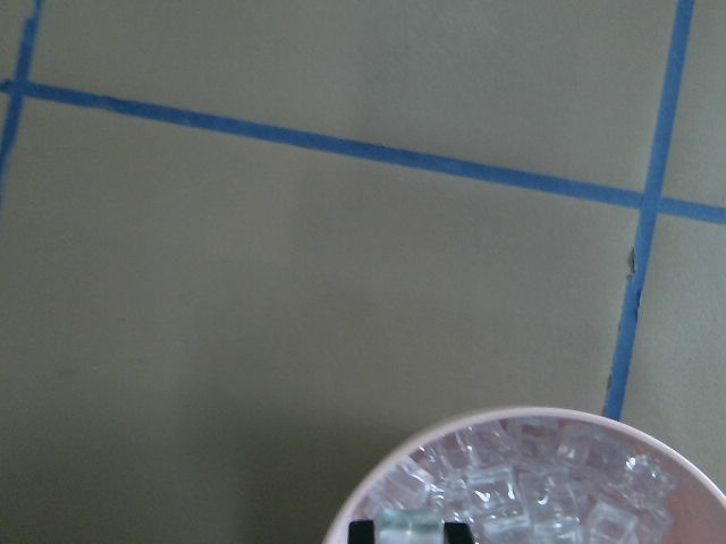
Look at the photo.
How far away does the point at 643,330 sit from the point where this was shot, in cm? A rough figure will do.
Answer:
32
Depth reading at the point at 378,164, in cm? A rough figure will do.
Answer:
33
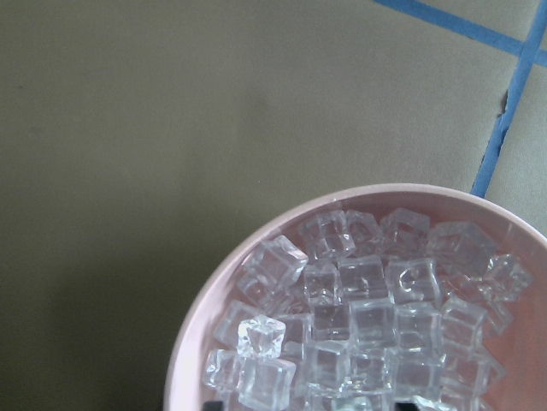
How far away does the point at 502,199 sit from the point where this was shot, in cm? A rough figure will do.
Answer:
28
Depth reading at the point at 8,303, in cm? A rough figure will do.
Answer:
26
